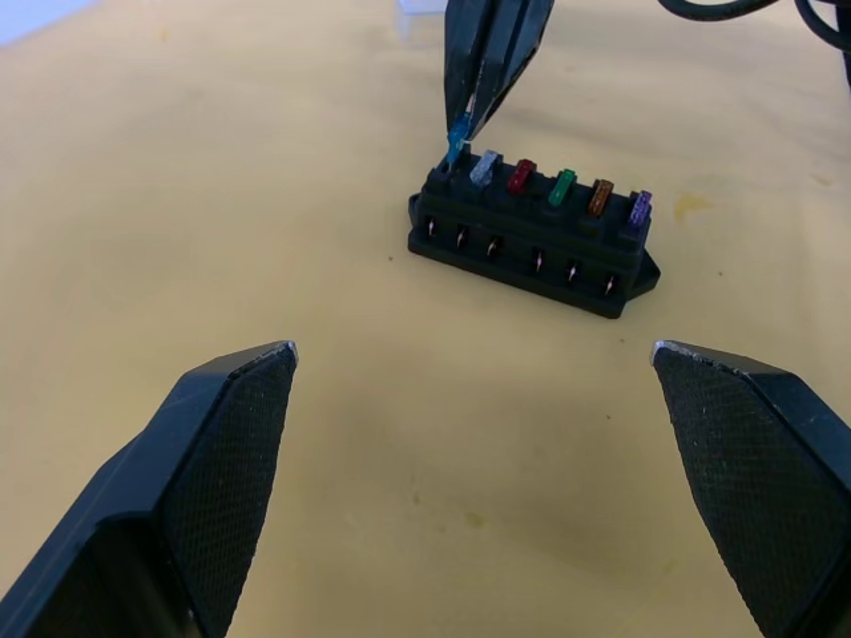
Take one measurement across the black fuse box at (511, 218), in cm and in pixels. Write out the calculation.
Physical size ≈ 10.6 cm
Edge pixels: (421, 189), (657, 267)
Size in the image = √((657 - 421)² + (267 - 189)²) = 249 px
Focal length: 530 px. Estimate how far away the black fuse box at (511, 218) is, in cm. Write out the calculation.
Depth = focal length · physical size / size in the image = 530 · 10.6 / 249 = 22.6 cm
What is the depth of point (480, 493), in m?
0.155
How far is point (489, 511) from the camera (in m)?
0.152
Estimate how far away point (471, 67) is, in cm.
20.5
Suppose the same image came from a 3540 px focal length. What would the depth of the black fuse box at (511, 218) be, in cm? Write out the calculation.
Depth = focal length · physical size / size in the image = 3540 · 10.6 / 249 = 150.7 cm
